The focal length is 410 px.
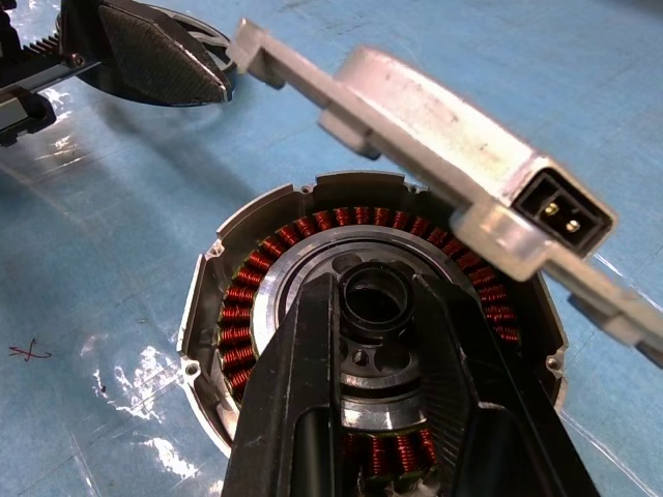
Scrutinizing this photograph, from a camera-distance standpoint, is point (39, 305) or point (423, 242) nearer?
point (423, 242)

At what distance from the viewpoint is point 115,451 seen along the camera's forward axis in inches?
4.30

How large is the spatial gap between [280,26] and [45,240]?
0.20m

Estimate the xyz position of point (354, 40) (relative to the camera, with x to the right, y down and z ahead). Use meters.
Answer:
(0.016, -0.135, 0.258)

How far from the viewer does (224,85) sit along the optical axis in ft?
0.39

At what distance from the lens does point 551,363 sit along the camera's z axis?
3.71 inches

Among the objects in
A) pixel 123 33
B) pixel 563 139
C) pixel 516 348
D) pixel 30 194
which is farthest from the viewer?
pixel 563 139

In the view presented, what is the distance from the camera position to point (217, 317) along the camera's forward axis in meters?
0.10

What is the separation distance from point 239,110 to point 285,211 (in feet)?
0.35

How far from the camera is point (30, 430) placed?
0.11m

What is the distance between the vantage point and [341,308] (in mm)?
92

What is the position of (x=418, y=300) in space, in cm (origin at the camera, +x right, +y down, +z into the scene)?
(2.0, 1.1, 9.1)

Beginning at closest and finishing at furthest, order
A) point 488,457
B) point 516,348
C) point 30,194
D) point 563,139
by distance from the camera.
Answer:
point 488,457 < point 516,348 < point 30,194 < point 563,139

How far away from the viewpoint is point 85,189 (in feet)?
0.54

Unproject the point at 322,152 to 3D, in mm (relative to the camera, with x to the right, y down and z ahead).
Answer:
(-3, -45, 187)

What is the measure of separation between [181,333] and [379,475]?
5.3 centimetres

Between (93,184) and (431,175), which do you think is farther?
(93,184)

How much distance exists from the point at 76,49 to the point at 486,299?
15.7 centimetres

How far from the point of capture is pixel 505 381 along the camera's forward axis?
0.206 ft

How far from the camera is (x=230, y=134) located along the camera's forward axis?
193 mm

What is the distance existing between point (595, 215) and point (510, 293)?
5.0 centimetres

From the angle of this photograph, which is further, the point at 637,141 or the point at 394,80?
the point at 637,141
